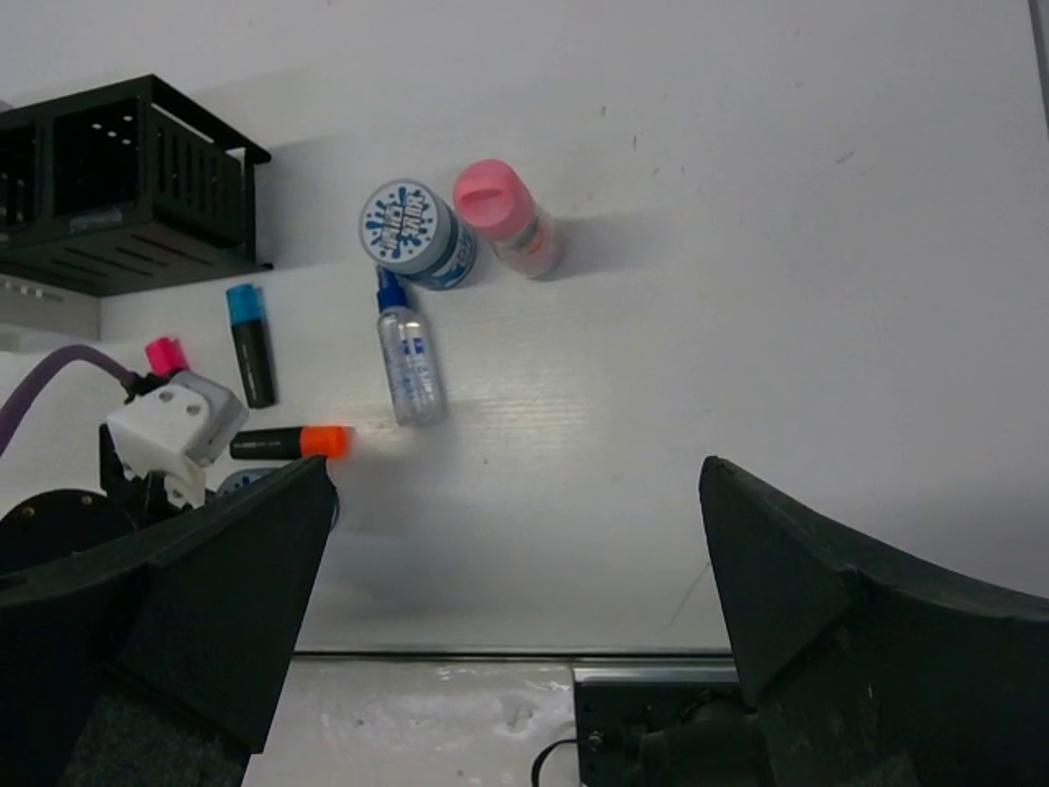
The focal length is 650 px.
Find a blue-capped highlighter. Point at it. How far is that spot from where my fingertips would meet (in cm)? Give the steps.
Where the fingertips would meet: at (513, 471), depth ≈ 14.9 cm
Blue-capped highlighter: at (246, 307), depth ≈ 54.0 cm
Ahead = object depth − fingertip depth = 54.0 − 14.9 = 39.1 cm
Right of the fingertips ≈ -24.1 cm
Down from the fingertips ≈ -8.8 cm
Distance = √(ahead² + right² + down²) = √(39.1² + (-24.1)² + (-8.8)²) = 46.8 cm
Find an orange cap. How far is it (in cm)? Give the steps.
Pixel: (330, 441)
Edges: (300, 442), (349, 442)
Apparent size = 349 − 300 = 49 px
Physical size ≈ 3.9 cm
Distance = focal length × physical size ÷ apparent size = 650 × 3.9 ÷ 49 = 51.7 cm
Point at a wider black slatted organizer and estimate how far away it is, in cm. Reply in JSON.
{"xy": [89, 184], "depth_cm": 47.9}
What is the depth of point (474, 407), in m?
0.496
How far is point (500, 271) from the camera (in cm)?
50.0
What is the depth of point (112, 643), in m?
0.074
